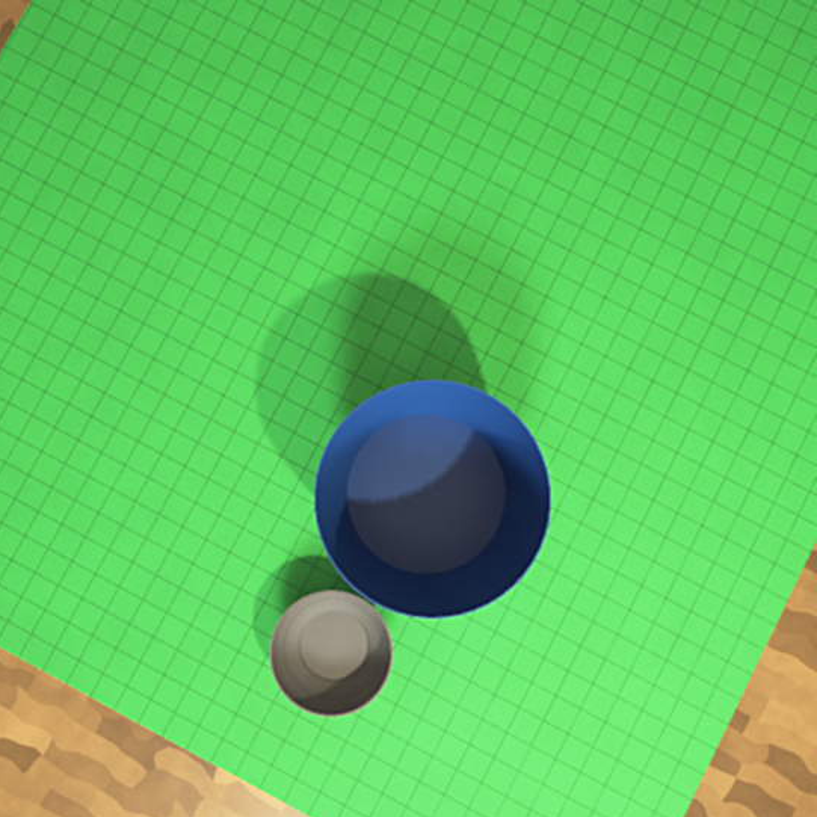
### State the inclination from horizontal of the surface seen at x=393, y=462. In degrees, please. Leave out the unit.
0

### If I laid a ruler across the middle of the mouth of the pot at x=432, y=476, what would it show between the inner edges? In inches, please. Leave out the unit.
6.0

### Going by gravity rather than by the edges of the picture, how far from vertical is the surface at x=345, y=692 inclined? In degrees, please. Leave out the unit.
46

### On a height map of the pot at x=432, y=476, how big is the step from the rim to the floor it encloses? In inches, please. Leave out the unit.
3.6

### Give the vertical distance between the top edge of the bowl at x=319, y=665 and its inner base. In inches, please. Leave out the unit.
1.0

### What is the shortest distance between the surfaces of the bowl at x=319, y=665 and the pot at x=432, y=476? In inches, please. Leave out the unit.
0.8

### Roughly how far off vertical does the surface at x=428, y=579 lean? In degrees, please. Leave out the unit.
16

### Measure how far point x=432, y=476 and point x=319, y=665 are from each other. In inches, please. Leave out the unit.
6.6

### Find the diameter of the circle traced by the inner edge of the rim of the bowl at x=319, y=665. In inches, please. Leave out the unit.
3.4

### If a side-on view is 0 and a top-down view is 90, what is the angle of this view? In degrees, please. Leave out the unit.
85

